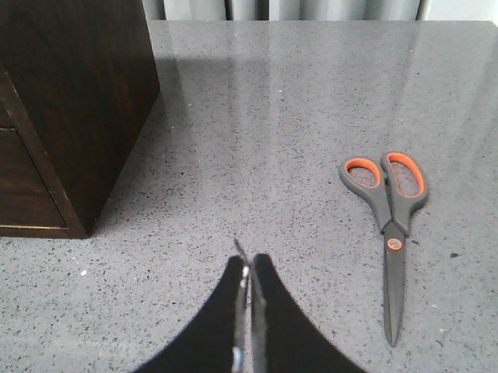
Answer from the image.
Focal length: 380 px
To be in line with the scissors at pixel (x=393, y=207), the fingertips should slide 12 cm to the right.
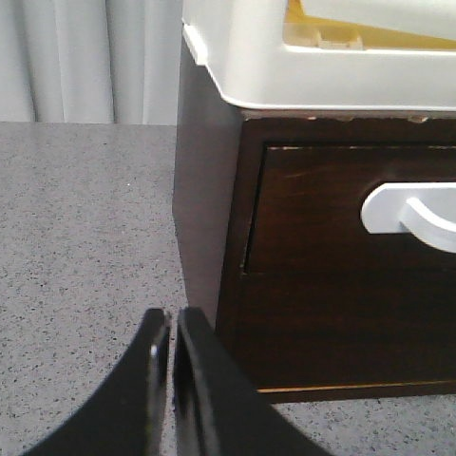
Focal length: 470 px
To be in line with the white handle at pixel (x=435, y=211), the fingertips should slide 13 cm to the right.
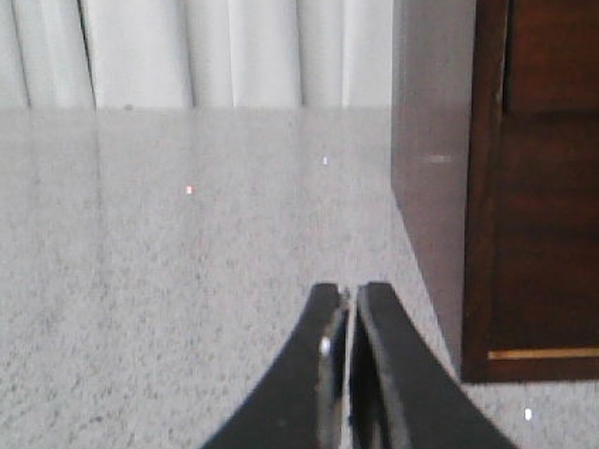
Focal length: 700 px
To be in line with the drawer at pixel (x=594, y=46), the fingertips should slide 9 cm to the right.
